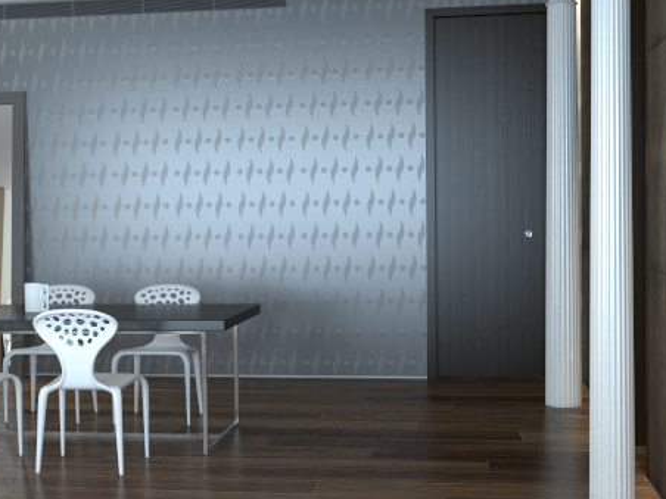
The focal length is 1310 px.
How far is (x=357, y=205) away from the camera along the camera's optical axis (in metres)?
10.1

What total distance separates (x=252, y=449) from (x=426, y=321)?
325cm

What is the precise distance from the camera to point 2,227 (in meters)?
10.3

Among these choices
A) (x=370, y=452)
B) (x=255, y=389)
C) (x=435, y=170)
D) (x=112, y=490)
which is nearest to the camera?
(x=112, y=490)

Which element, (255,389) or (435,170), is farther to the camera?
(435,170)

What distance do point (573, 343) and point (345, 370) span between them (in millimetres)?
2146

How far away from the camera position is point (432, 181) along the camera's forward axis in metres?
10.0

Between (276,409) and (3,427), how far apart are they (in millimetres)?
1776

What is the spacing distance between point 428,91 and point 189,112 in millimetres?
1854

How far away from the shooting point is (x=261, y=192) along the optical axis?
10.2 metres

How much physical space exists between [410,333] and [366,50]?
219cm

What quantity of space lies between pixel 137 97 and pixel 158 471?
4.47 m

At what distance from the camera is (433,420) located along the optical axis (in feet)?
26.5

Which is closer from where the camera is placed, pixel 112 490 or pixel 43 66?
pixel 112 490

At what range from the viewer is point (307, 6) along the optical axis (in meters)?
10.1

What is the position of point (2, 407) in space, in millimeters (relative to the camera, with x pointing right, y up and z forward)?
(-2234, -1067, 8669)

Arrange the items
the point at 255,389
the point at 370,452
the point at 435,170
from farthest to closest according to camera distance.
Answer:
1. the point at 435,170
2. the point at 255,389
3. the point at 370,452

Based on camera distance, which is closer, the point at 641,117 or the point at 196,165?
the point at 641,117

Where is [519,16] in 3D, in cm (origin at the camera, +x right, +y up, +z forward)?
(139, 175, 1002)

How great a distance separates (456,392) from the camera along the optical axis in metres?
9.32

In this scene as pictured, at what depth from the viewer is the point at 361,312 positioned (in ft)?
33.2

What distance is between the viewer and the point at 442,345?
1016 cm

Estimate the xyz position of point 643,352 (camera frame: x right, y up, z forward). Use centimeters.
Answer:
(165, -55, 718)
